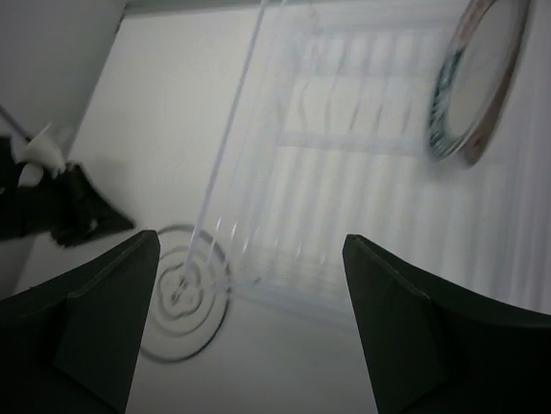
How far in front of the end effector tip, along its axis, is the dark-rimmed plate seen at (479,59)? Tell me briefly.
0.234 metres from the fingertips.
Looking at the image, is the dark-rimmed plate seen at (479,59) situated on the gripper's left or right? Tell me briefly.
Right for the dark-rimmed plate seen at (479,59).
